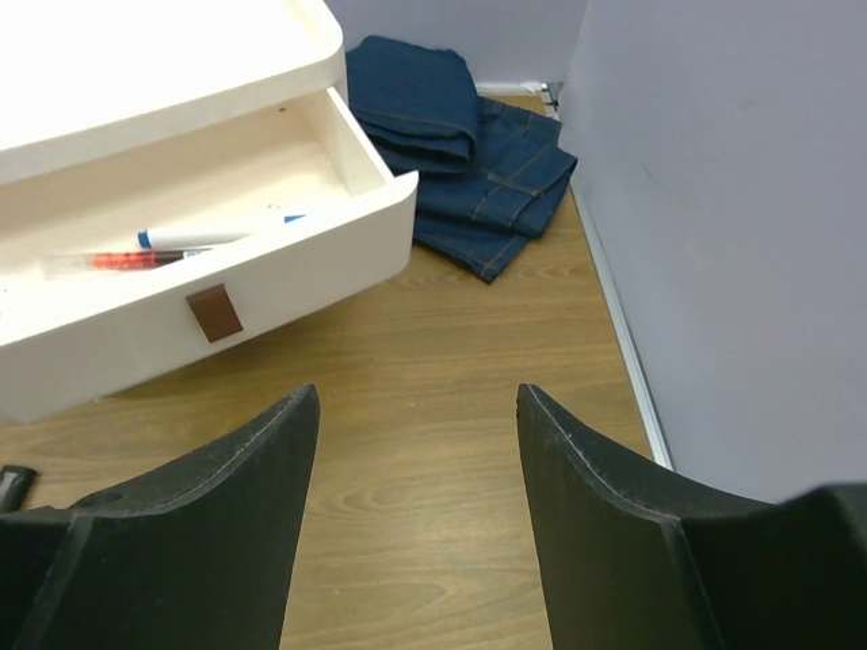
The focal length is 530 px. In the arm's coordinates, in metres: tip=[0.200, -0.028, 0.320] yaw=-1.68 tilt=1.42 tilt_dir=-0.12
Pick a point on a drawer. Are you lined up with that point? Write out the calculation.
Drawer: at (86, 337)
Going straight down, the gripper lands at: (404, 559)
Offset right in the image ≈ -0.162 m
Offset up in the image ≈ 0.071 m
Image right, in the arm's axes = (cos(yaw), sin(yaw)) = (cos(-1.68), sin(-1.68)) = (-0.109, -0.994)
Image up, in the arm's axes = (-sin(yaw), cos(yaw)) = (0.994, -0.109)
Move = offset right × image right + offset up × image up = -0.162 × (-0.109, -0.994) + 0.071 × (0.994, -0.109) = (0.088, 0.153) m
Target = tip + move = (0.200, -0.028) + (0.088, 0.153) = (0.288, 0.125) m
Length of the move = √(0.088² + 0.153²) = 0.177 m
Lined up (within 0.02 m)? 0.177 ≥ 0.02, so no
